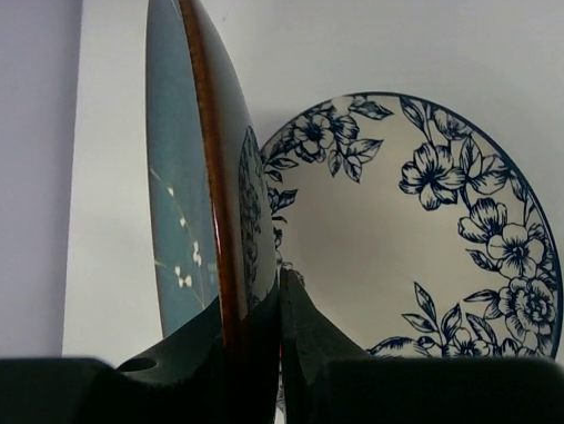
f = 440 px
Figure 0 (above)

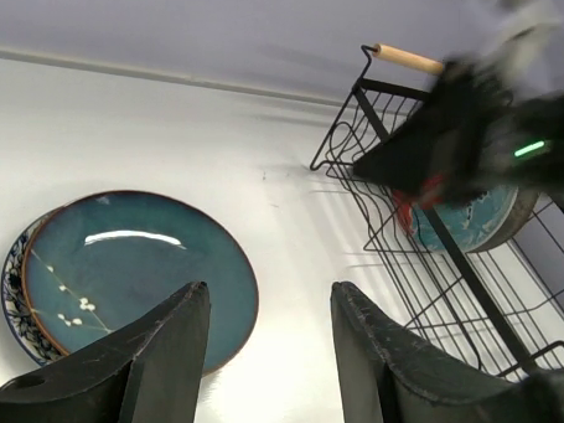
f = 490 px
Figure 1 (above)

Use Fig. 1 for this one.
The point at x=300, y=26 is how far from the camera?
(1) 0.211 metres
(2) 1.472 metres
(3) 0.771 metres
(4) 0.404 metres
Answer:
(3)
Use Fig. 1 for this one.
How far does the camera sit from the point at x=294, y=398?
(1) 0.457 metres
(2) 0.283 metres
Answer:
(1)
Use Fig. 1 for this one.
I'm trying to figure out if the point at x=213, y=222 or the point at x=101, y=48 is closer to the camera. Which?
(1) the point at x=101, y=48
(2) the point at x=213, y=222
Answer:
(2)
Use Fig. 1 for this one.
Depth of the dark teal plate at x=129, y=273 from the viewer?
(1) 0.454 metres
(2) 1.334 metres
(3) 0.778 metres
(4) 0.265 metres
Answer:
(1)
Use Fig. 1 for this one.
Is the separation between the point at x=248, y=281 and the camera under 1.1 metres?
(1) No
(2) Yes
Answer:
(2)
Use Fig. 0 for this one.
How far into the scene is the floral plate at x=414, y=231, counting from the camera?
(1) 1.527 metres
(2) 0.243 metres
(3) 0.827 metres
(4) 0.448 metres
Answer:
(2)
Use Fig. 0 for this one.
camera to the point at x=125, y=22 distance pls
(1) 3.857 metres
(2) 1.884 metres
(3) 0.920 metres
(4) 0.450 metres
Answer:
(4)
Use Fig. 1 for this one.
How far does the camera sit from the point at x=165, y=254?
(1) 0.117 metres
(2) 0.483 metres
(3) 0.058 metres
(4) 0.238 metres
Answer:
(2)
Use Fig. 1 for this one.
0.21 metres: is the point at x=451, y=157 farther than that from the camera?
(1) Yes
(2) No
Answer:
(1)
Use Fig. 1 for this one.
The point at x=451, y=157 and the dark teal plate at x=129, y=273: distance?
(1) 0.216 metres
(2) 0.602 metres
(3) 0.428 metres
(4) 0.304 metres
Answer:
(4)
